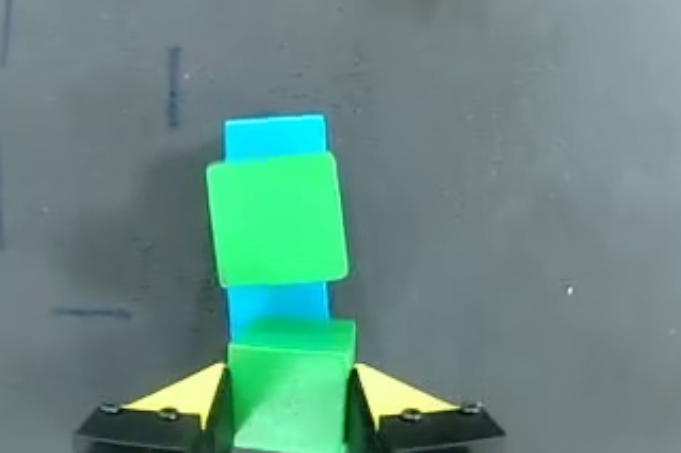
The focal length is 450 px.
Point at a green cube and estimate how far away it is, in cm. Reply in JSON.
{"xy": [275, 207], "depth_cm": 10.2}
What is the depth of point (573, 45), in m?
0.160
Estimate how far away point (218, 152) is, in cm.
16.3
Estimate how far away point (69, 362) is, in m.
0.163
